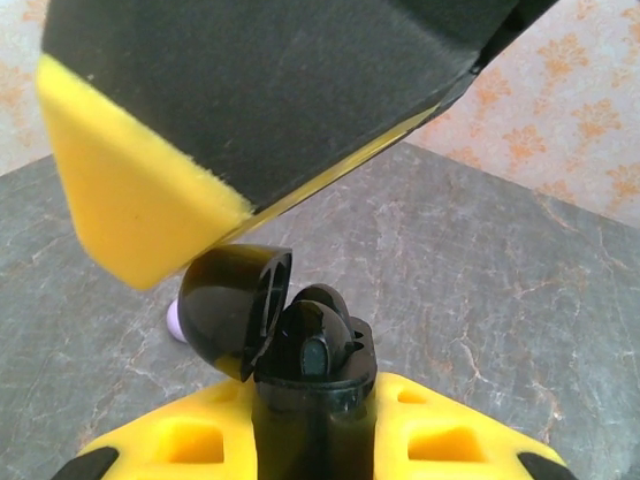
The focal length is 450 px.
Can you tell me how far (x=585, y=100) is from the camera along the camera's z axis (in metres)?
0.582

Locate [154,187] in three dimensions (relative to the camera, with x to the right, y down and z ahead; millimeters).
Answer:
(-22, -7, 59)

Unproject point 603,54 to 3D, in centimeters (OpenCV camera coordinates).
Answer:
(34.3, -22.4, 54.7)

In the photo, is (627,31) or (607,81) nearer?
(627,31)

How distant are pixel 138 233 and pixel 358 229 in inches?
18.03

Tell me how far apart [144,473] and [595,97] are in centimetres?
67.0

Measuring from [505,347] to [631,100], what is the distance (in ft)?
1.213

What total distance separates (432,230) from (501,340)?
0.513 ft

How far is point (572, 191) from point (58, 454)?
0.675 metres

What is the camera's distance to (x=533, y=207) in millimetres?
592

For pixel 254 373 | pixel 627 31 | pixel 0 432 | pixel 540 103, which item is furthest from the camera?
pixel 540 103

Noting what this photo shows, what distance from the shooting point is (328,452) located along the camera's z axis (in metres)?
0.065

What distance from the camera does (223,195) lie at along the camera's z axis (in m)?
0.057

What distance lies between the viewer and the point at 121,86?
0.183 feet

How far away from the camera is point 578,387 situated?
0.392 metres

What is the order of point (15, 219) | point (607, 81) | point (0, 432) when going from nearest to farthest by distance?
point (0, 432) < point (15, 219) < point (607, 81)

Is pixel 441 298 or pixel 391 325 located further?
pixel 441 298

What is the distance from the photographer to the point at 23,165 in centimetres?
54.7

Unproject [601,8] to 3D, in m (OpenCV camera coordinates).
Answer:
(0.328, -0.270, 0.525)

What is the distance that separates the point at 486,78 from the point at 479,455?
0.659 metres

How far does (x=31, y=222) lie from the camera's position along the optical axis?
471 mm

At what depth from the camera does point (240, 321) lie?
65 millimetres

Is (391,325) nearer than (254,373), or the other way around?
(254,373)
